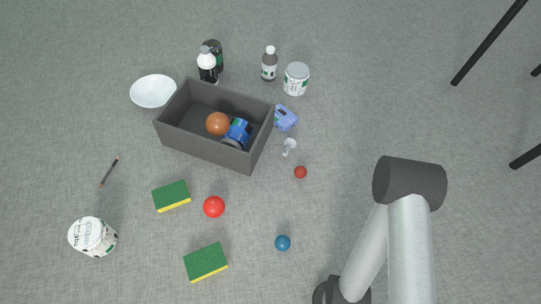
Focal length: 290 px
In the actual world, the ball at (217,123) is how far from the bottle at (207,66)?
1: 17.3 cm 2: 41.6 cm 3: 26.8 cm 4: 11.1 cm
3

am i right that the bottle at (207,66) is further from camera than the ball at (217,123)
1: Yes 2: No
1

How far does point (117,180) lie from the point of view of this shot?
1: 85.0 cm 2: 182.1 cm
1

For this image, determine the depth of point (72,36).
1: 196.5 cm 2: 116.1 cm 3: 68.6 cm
2

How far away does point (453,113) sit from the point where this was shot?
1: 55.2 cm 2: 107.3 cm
2

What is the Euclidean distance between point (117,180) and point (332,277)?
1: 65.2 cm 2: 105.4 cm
1

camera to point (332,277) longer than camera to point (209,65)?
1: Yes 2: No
2

